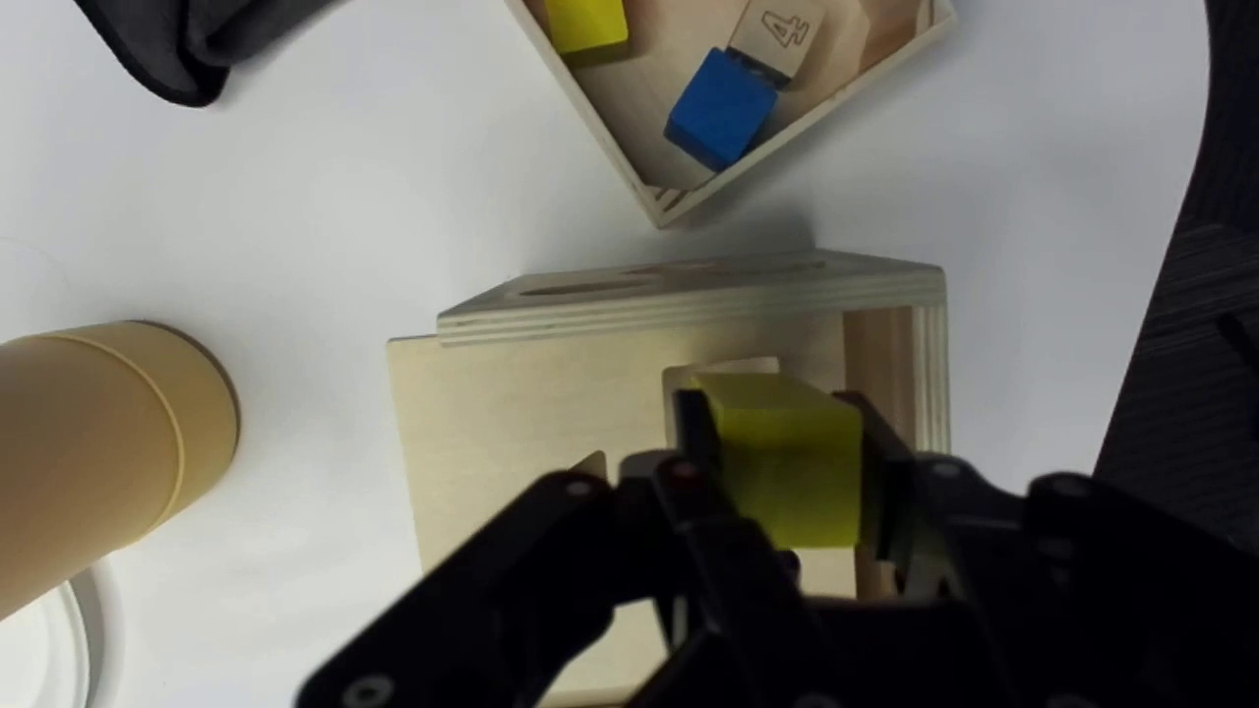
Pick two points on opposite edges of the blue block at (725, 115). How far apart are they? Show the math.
Actual size ≈ 3.0 cm
Edge pixels: (686, 89), (755, 135)
Apparent size = sqrt((755 - 686)^2 + (135 - 89)^2) = 83 px
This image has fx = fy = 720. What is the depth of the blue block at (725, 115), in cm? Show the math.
Distance from the camera = focal length * actual size / apparent size = 720 * 3.0 / 83 = 26.0 cm
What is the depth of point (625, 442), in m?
0.22
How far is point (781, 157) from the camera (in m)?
0.33
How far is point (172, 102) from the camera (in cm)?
31.9
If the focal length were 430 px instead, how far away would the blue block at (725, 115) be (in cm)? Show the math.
Distance from the camera = focal length * actual size / apparent size = 430 * 3.0 / 83 = 15.5 cm
